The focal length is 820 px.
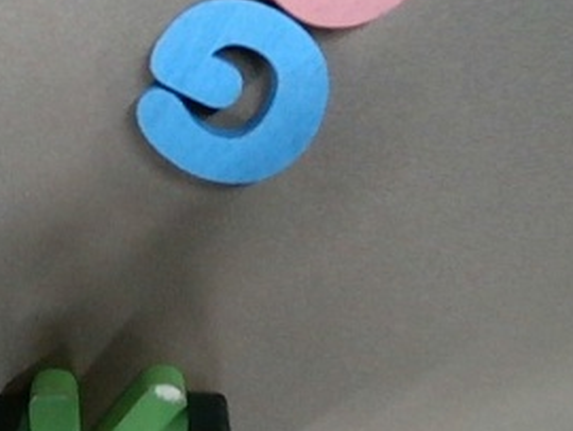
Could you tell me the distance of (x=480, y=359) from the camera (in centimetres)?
16.9

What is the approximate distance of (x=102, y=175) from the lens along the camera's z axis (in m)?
0.145

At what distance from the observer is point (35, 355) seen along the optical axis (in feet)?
0.500

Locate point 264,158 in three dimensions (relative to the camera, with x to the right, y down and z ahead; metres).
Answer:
(-0.004, -0.010, 0.142)

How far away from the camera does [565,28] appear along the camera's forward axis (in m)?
0.152

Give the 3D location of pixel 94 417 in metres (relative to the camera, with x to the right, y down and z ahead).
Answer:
(-0.037, 0.039, 0.158)

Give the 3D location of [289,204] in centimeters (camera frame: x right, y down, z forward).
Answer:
(0.0, -0.2, 15.3)

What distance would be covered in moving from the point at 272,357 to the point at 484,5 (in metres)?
0.076

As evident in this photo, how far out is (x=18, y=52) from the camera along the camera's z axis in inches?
5.37

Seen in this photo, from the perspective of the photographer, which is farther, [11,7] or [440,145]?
[440,145]

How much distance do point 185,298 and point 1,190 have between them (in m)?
0.040

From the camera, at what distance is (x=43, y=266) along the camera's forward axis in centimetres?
14.8

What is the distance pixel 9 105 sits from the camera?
0.139m

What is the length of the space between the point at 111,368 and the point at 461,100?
0.267ft

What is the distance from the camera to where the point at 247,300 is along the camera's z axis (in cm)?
15.7

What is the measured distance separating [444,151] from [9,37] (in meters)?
0.081

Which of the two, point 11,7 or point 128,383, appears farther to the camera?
point 128,383

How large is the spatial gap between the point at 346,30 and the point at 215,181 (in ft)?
0.116

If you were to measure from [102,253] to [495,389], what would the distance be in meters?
0.081

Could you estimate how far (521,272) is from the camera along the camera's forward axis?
16.5 cm
